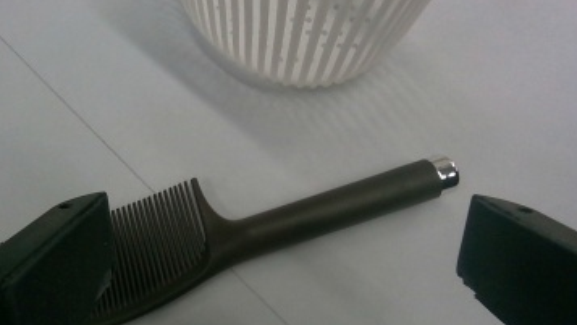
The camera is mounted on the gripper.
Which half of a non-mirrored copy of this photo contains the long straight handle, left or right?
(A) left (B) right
B
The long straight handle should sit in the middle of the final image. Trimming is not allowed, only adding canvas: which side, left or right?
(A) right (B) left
A
